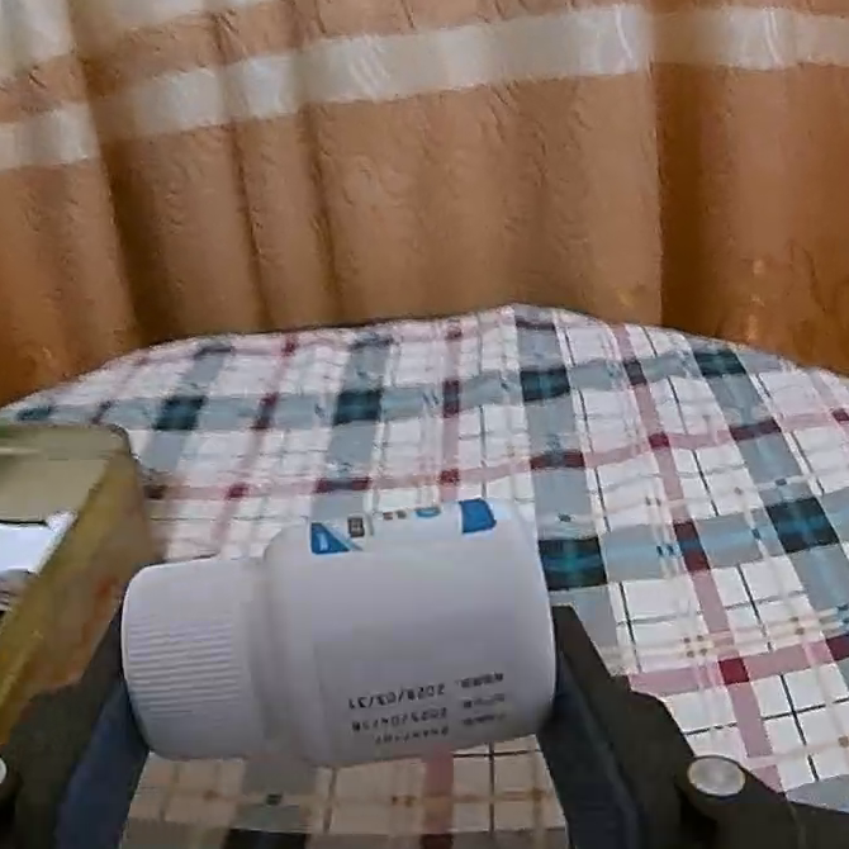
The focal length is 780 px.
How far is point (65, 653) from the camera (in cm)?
19.8
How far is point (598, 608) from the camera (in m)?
0.22
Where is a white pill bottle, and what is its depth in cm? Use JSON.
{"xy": [392, 635], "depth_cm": 9.4}
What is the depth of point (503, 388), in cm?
33.2
